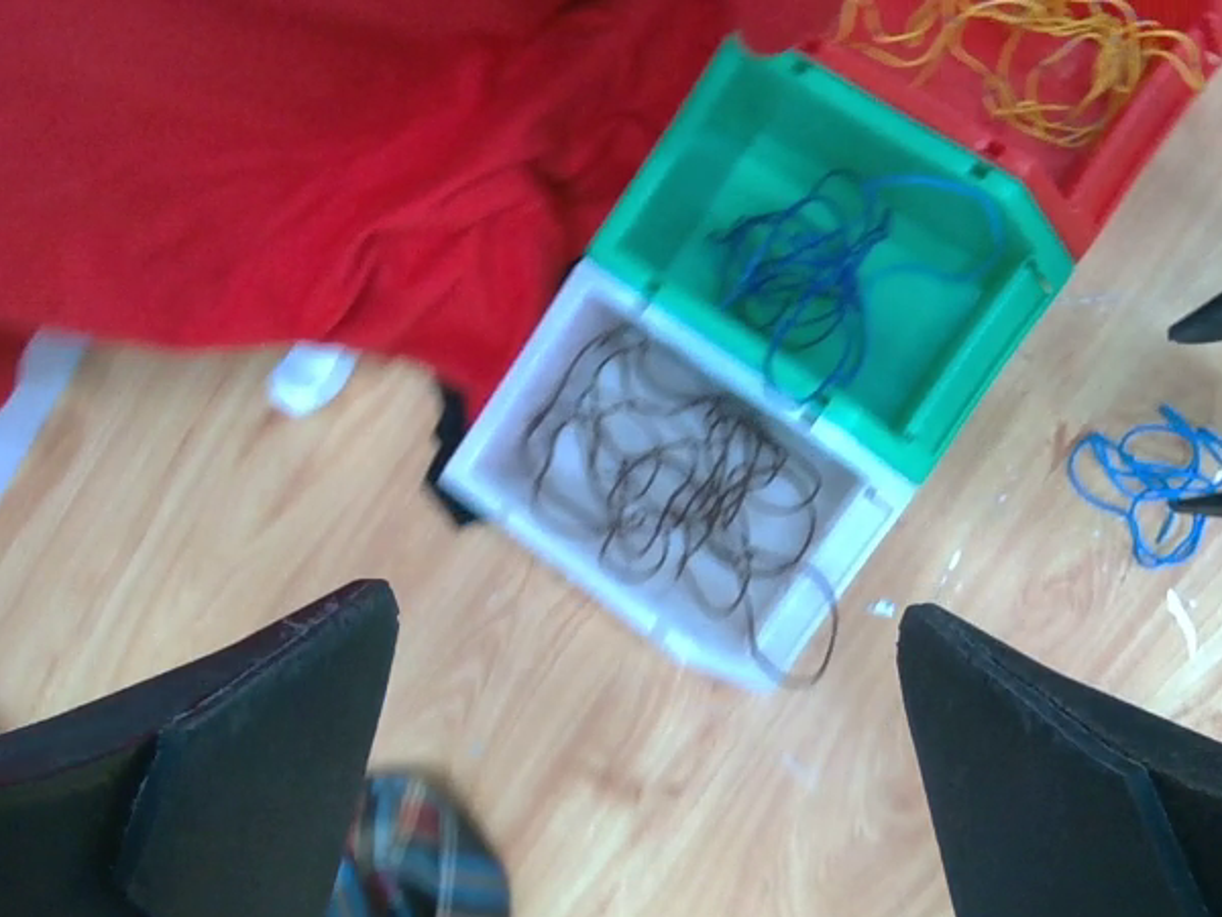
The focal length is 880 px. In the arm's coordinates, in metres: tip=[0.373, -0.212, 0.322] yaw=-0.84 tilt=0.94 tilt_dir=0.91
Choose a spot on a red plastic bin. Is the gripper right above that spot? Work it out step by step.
Red plastic bin: at (1078, 182)
Going straight down, the gripper lands at: (789, 565)
Gap right in the picture ≈ 0.126 m
Gap up in the picture ≈ 0.170 m
Picture right, in the arm's axes = (cos(yaw), sin(yaw)) = (cos(-0.84), sin(-0.84)) = (0.667, -0.745)
Picture up, in the arm's axes = (-sin(yaw), cos(yaw)) = (0.745, 0.667)
Move = gap right × picture right + gap up × picture up = 0.126 × (0.667, -0.745) + 0.170 × (0.745, 0.667) = (0.211, 0.020) m
New position = tip + move = (0.373, -0.212) + (0.211, 0.020) = (0.584, -0.192) m
Length of the move = √(0.211² + 0.020²) = 0.212 m
Lined up (within 0.02 m)? 0.212 ≥ 0.02, so no
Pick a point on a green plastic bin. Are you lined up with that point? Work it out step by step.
Green plastic bin: at (779, 123)
Going straight down, the gripper lands at: (789, 565)
Gap right in the picture ≈ -0.006 m
Gap up in the picture ≈ 0.216 m
Picture right, in the arm's axes = (cos(yaw), sin(yaw)) = (cos(-0.84), sin(-0.84)) = (0.667, -0.745)
Picture up, in the arm's axes = (-sin(yaw), cos(yaw)) = (0.745, 0.667)
Move = gap right × picture right + gap up × picture up = -0.006 × (0.667, -0.745) + 0.216 × (0.745, 0.667) = (0.157, 0.149) m
New position = tip + move = (0.373, -0.212) + (0.157, 0.149) = (0.530, -0.063) m
Length of the move = √(0.157² + 0.149²) = 0.216 m
Lined up (within 0.02 m)? 0.216 ≥ 0.02, so no
